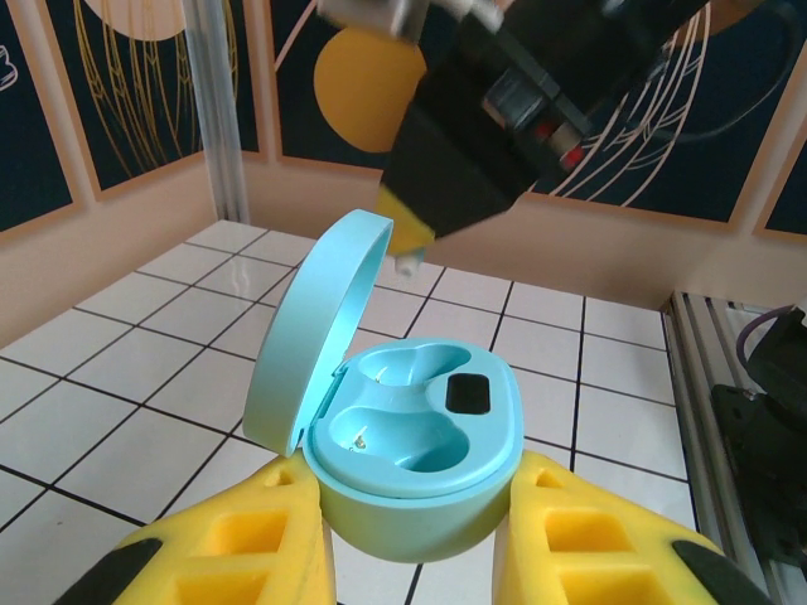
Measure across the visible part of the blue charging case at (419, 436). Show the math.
Real size ≈ 4.9 cm
Edge pixels: (286, 293), (498, 521)
Size in pixels = √((498 − 286)² + (521 − 293)²) = 311 px
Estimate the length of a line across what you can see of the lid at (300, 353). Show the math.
Real size ≈ 4.5 cm
Edge pixels: (261, 444), (364, 211)
Size in pixels = √((364 − 261)² + (444 − 211)²) = 255 px
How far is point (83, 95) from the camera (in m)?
0.584
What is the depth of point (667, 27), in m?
0.185
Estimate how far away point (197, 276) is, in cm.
68.3
